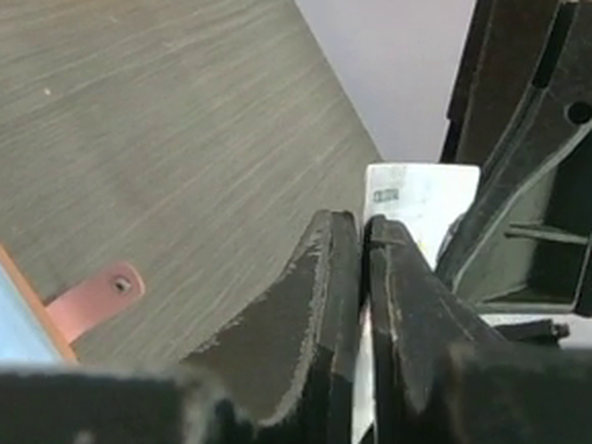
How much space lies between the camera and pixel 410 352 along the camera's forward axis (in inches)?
3.27

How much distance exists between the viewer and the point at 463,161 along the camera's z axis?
233 millimetres

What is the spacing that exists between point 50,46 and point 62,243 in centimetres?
12.3

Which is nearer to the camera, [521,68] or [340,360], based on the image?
[340,360]

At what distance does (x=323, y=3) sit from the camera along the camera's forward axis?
0.796 meters

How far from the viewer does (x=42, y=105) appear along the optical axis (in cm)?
45.3

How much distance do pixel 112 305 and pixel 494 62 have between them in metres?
0.239

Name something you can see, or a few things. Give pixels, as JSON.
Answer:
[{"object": "white card", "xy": [424, 196]}]

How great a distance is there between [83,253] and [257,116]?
0.237 metres

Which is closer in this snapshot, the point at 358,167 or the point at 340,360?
the point at 340,360

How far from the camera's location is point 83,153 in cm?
46.6

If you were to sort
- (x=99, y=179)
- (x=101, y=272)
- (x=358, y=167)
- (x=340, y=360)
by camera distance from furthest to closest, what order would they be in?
(x=358, y=167), (x=99, y=179), (x=101, y=272), (x=340, y=360)

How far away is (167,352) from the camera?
0.466 m

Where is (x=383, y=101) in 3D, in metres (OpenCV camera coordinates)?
(0.090, -0.123, 0.815)

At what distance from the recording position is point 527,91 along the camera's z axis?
0.800 ft

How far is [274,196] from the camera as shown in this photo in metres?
0.616

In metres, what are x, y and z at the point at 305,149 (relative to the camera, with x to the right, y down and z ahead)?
(0.009, -0.062, 0.683)

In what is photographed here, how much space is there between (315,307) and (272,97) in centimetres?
58.3
